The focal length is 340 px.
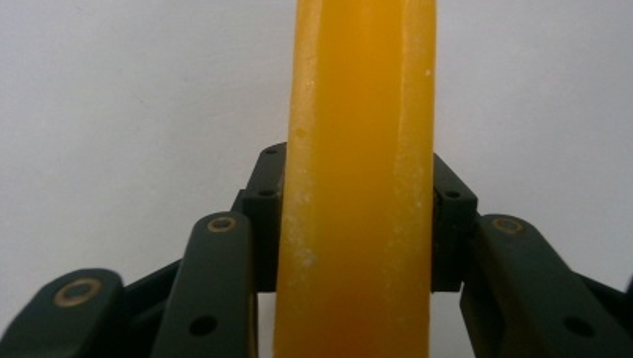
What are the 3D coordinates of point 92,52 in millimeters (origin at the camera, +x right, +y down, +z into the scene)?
(-94, -53, 144)

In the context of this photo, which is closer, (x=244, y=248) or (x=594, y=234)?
(x=244, y=248)

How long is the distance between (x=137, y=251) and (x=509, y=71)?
0.540 feet

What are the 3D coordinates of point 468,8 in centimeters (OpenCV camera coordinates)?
(6.3, -7.1, 14.1)

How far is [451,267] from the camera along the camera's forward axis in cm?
8.3

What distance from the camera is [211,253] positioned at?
68mm

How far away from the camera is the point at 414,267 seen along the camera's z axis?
0.071 m

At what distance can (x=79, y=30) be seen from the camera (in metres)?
0.145

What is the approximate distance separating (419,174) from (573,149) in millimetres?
100

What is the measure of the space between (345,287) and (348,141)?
0.031 meters

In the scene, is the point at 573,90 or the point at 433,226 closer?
the point at 433,226

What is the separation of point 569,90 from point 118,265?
19.2 cm

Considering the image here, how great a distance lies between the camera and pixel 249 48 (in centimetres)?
14.2

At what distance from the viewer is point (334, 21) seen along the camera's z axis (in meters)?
0.078

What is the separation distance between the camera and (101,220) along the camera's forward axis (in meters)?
0.135

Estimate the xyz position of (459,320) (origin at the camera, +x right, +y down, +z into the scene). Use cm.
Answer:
(5.3, 5.3, 12.6)

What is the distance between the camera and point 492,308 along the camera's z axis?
69mm

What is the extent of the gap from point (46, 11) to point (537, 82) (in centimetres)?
20.7

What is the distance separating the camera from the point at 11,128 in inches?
5.55
